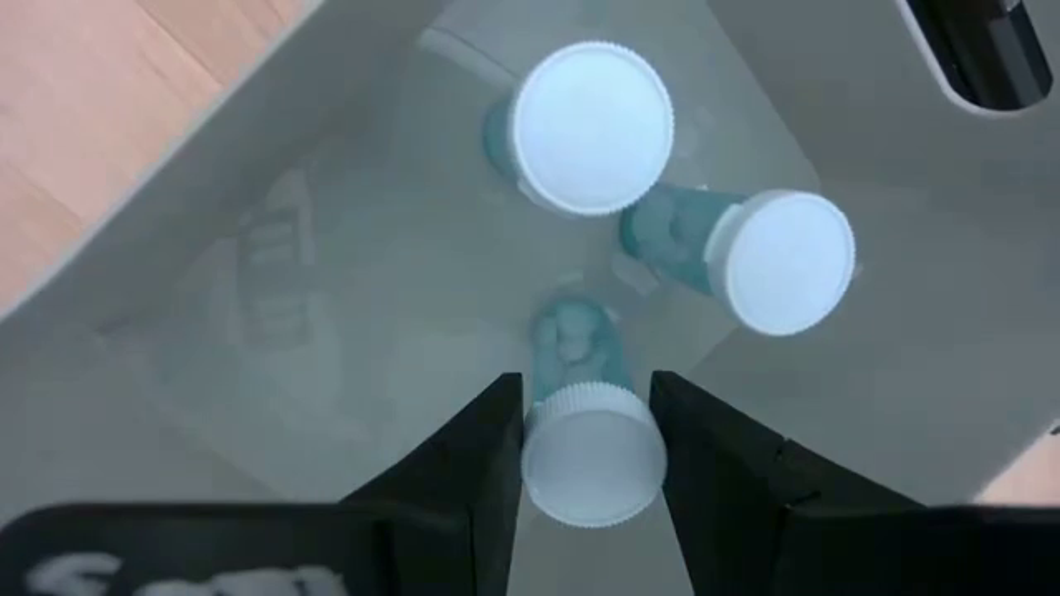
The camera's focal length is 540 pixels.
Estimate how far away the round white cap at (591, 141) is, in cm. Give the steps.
Physical size: about 2.6 cm
Edges: (591, 42), (591, 214)
Apparent size = 214 - 42 = 172 px
Distance = focal length * physical size / apparent size = 540 * 2.6 / 172 = 8.2 cm
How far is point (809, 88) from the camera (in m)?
0.136
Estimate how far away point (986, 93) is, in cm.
15.1
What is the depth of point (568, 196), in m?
0.085
